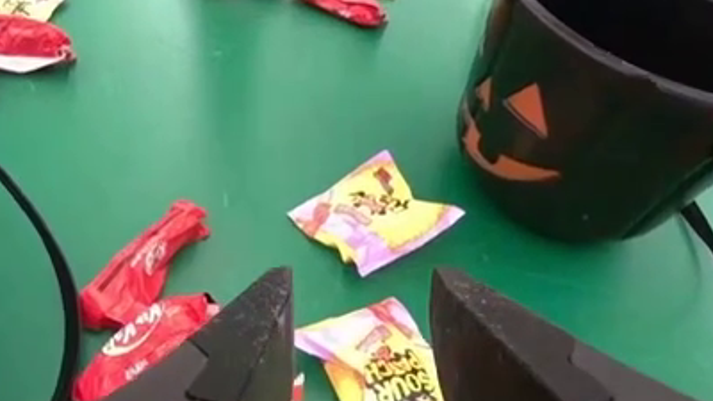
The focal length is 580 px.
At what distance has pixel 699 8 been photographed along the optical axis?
0.390 metres

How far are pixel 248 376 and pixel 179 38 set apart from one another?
0.423 metres

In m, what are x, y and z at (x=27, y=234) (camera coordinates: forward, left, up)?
(0.297, 0.176, -0.018)

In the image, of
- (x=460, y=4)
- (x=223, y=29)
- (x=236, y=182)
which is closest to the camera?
(x=236, y=182)

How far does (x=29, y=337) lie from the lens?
0.261m

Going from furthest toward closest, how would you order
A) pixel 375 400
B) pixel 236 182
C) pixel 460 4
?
pixel 460 4, pixel 236 182, pixel 375 400

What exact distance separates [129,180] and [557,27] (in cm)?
24.7

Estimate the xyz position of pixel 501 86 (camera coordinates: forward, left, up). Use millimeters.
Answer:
(334, -80, 64)

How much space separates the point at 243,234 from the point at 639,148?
0.696ft

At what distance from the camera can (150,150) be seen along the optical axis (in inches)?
14.07

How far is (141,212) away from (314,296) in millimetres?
110

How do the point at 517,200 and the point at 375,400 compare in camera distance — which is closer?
the point at 375,400

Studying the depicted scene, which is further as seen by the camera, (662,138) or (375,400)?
(662,138)

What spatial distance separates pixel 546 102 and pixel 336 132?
0.148m

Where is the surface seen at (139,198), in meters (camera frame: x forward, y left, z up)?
(0.330, 0.127, 0.001)

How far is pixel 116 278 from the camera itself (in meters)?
0.275

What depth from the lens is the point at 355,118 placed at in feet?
1.386

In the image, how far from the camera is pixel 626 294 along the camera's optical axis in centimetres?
36.7

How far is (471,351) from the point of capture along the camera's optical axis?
3.41 inches

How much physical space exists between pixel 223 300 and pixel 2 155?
16.3 cm

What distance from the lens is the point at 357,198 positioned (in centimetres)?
34.9

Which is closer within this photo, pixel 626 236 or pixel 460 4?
pixel 626 236

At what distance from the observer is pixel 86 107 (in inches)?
14.56
